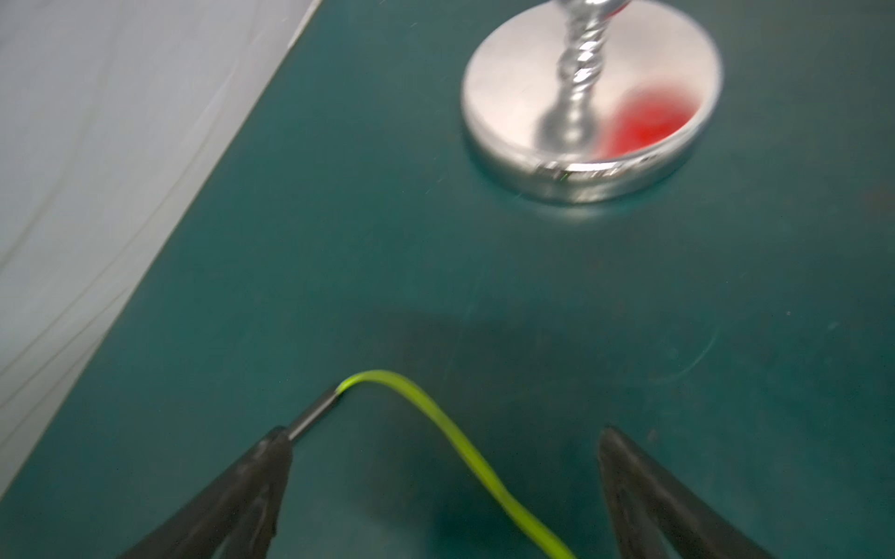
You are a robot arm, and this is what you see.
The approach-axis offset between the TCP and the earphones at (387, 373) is 2.2 inches.
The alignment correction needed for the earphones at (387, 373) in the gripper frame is 1.1 inches to the left and 1.1 inches down.
